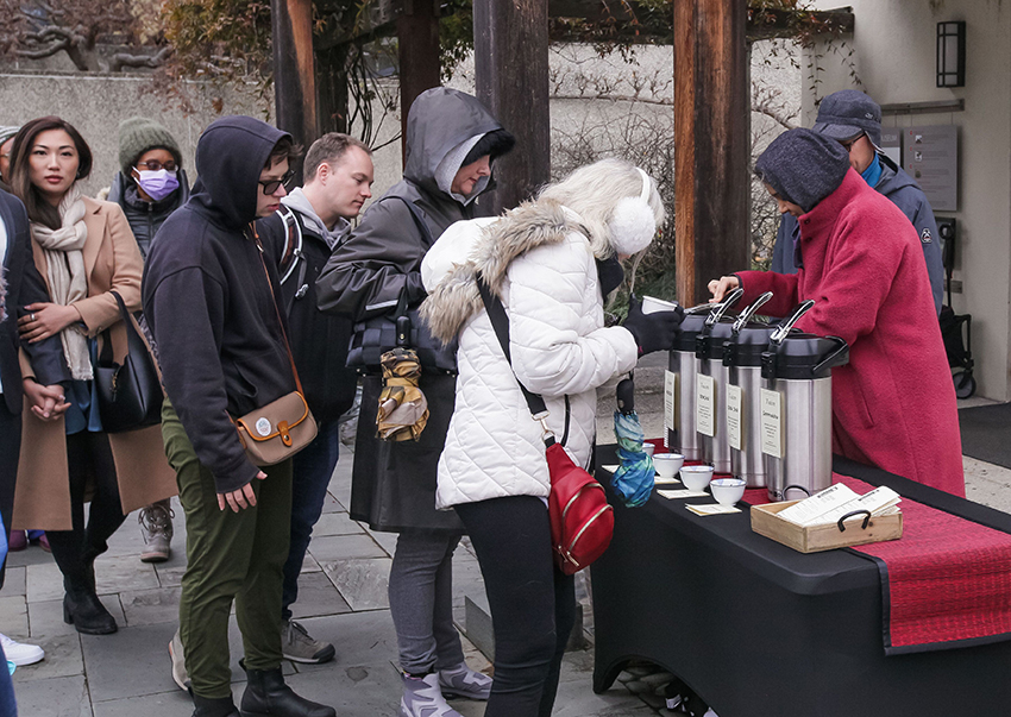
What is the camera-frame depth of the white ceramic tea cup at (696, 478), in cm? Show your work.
Edge pixels: (679, 474), (713, 474)
Physical size across the view ≈ 8.4 cm
Size in the image = 713 - 679 = 34 px
Focal length ≈ 1070 px
Depth = focal length · physical size / size in the image = 1070 · 8.4 / 34 = 264.4 cm
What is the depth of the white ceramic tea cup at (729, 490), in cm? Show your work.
Edge pixels: (709, 486), (745, 486)
Physical size across the view ≈ 8.5 cm
Size in the image = 745 - 709 = 36 px
Depth = focal length · physical size / size in the image = 1070 · 8.5 / 36 = 252.6 cm
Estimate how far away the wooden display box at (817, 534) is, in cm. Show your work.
Edge pixels: (751, 526), (902, 526)
Physical size across the view ≈ 31.3 cm
Size in the image = 902 - 751 = 151 px
Depth = focal length · physical size / size in the image = 1070 · 31.3 / 151 = 221.8 cm
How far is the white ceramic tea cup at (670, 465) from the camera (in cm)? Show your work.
Edge pixels: (652, 460), (684, 460)
Physical size across the view ≈ 8.4 cm
Size in the image = 684 - 652 = 32 px
Depth = focal length · physical size / size in the image = 1070 · 8.4 / 32 = 280.9 cm
